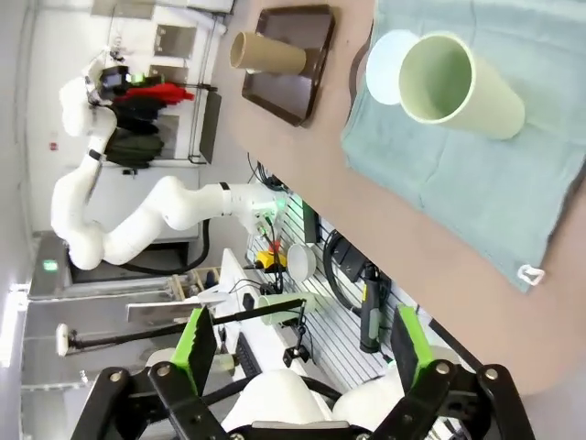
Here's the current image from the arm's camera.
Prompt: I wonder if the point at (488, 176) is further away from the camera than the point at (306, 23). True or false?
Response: false

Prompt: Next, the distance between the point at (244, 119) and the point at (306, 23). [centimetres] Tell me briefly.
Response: Around 39.9 cm, point to point.

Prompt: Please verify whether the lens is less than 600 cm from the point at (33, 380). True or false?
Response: true

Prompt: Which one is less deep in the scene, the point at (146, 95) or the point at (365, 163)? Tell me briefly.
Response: Should be the point at (365, 163).

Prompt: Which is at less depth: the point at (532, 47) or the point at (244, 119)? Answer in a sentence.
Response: The point at (532, 47) is closest.

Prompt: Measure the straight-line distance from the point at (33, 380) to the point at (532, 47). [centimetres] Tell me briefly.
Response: About 386.5 cm.

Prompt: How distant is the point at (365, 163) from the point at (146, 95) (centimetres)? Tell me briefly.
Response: About 365.1 cm.

